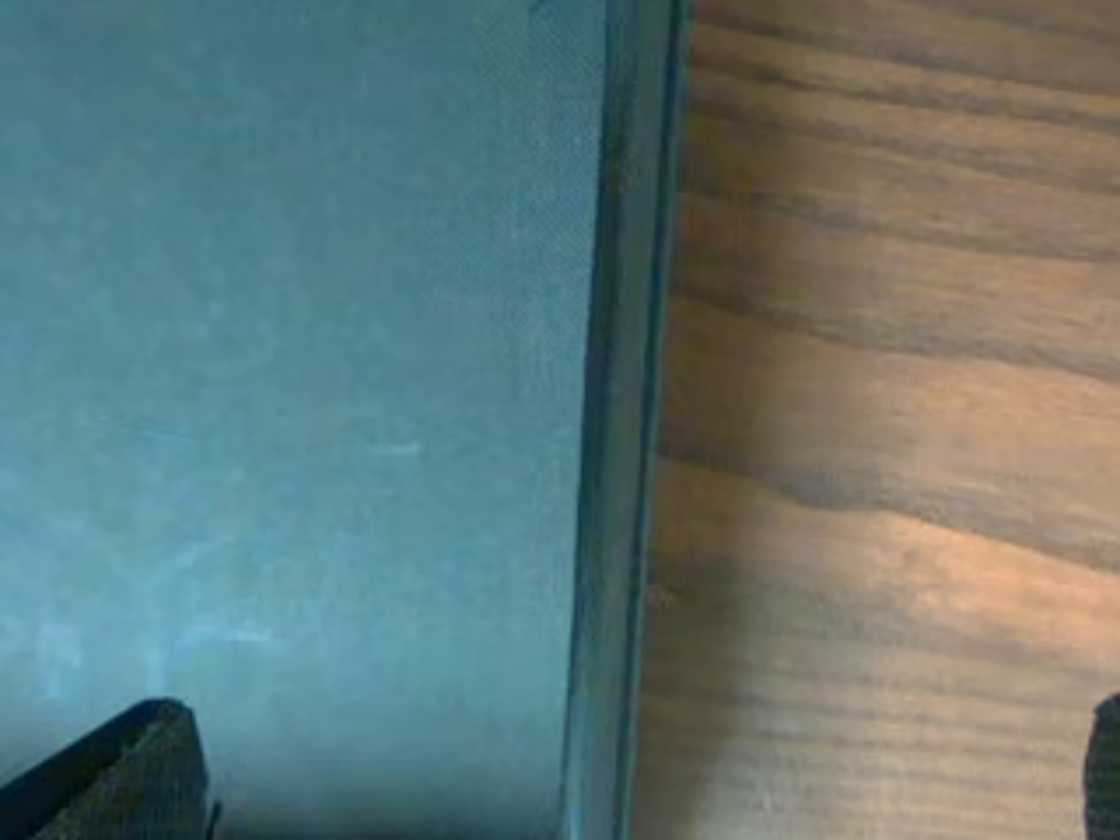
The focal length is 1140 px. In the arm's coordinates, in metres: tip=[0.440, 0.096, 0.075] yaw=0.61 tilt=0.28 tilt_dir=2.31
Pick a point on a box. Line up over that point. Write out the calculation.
Box: pixel (99, 92)
Where the gripper would land: (651, 512)
Gap right in the image ≈ -0.083 m
Gap up in the image ≈ 0.064 m
Image right, in the arm's axes = (cos(yaw), sin(yaw)) = (cos(0.61), sin(0.61)) = (0.820, 0.573)
Image up, in the arm's axes = (-sin(yaw), cos(yaw)) = (-0.573, 0.820)
Move = gap right * image right + gap up * image up = -0.083 * (0.820, 0.573) + 0.064 * (-0.573, 0.820) = (-0.105, 0.005) m
Target = tip + move = (0.440, 0.096) + (-0.105, 0.005) = (0.335, 0.101) m
Distance to move = sqrt((-0.105)^2 + 0.005^2) = 0.105 m
Lined up to begin with (within 0.02 m)? 0.105 >= 0.02, so no
